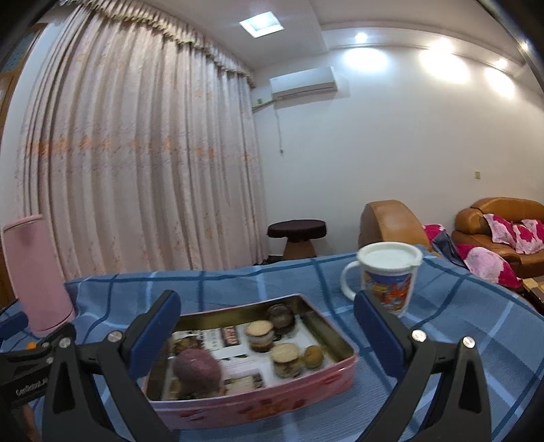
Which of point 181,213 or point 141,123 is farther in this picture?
point 181,213

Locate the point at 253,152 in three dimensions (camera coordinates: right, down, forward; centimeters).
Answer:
(-14.9, -97.9, 239.6)

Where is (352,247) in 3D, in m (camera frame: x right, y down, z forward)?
(1.059, 0.180, 2.373)

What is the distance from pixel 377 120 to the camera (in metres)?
1.873

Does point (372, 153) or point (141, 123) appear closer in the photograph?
point (141, 123)

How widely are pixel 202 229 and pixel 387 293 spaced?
5.179ft

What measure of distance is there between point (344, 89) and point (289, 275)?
254.7 centimetres

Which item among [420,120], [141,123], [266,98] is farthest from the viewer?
[266,98]

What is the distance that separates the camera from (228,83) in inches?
76.57

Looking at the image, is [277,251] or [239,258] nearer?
[239,258]

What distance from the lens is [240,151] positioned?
86.16 inches

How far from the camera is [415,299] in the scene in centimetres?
25.5

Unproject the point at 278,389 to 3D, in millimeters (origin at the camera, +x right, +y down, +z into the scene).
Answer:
(10, 125, 132)

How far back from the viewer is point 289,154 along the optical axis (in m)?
2.442

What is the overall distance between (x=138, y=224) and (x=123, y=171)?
34.5 cm

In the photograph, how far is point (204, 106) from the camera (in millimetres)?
1593

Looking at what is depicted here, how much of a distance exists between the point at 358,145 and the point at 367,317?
96.41 inches

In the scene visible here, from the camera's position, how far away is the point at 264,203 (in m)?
2.683

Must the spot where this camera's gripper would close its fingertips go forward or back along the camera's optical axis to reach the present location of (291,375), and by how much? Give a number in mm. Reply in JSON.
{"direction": "forward", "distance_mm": 55}

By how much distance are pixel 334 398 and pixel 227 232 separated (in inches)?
76.37

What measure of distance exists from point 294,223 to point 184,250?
122.7cm

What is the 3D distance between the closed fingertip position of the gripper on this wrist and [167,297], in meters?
0.062

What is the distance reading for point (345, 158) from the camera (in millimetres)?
2163

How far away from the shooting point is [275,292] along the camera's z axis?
333 mm

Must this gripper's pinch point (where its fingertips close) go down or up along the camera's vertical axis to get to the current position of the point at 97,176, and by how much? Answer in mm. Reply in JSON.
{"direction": "up", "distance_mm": 356}

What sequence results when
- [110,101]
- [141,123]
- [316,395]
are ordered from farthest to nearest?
1. [141,123]
2. [110,101]
3. [316,395]

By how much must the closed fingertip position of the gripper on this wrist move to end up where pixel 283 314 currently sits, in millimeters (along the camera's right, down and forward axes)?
(24, 74, 137)
